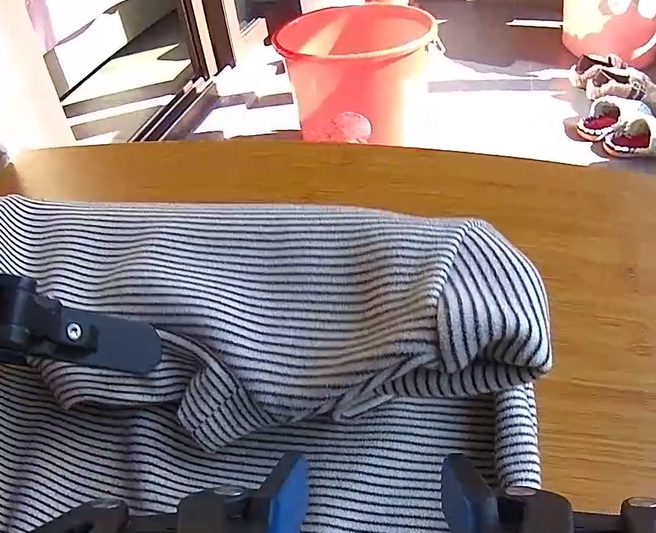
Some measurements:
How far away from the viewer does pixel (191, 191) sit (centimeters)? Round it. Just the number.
37
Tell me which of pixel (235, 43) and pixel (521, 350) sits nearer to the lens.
pixel (521, 350)
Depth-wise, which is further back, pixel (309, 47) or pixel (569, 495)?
pixel (309, 47)
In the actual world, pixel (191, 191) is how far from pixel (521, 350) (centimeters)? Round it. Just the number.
26
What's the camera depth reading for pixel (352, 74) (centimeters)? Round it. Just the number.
101
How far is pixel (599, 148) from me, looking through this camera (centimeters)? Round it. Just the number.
123
